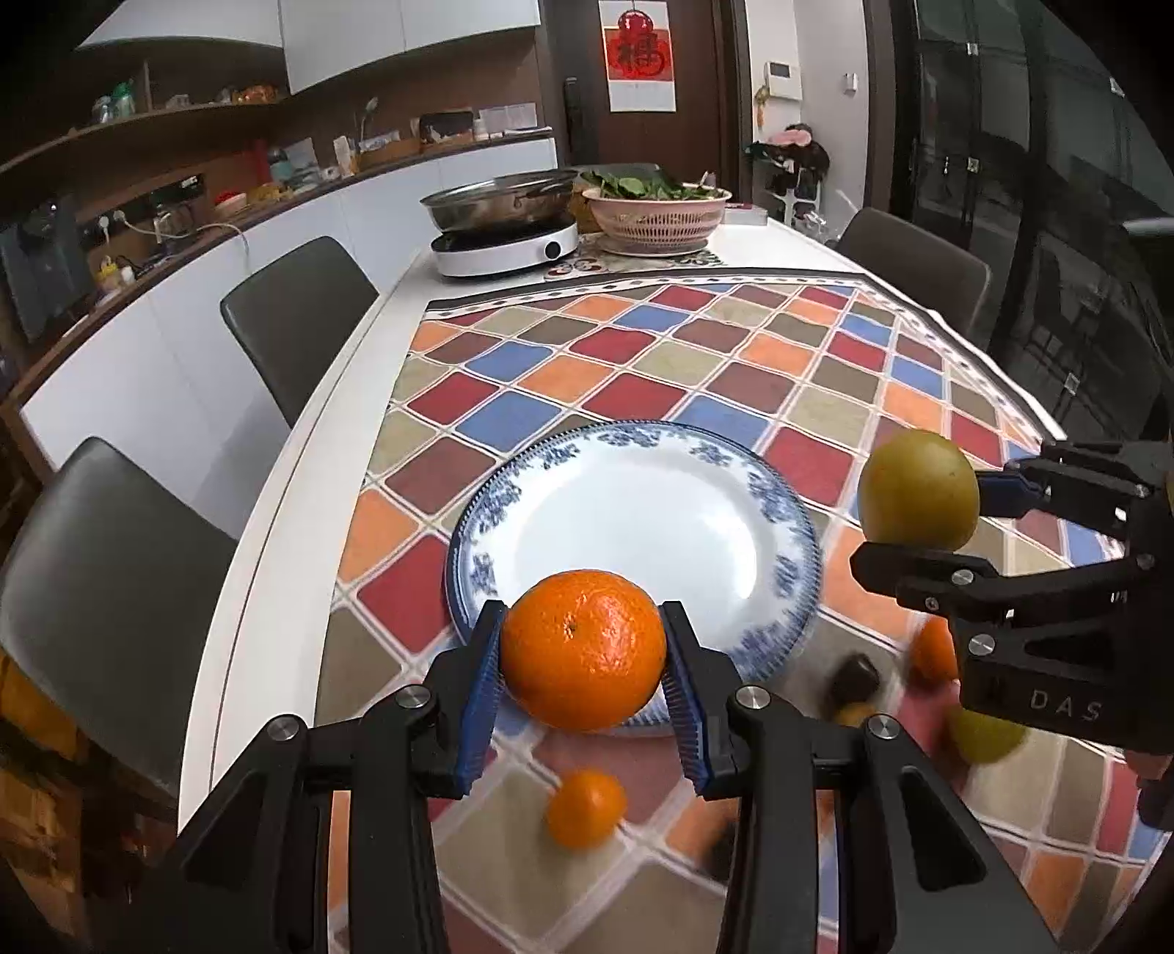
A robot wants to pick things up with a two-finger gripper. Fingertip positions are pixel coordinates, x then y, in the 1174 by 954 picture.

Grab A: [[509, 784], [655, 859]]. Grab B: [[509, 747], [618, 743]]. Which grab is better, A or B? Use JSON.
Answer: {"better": "A", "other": "misses"}

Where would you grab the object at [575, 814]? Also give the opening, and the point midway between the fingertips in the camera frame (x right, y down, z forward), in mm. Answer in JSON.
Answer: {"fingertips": [[540, 783], [638, 840]], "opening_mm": 51, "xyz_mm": [2, 136, 162]}

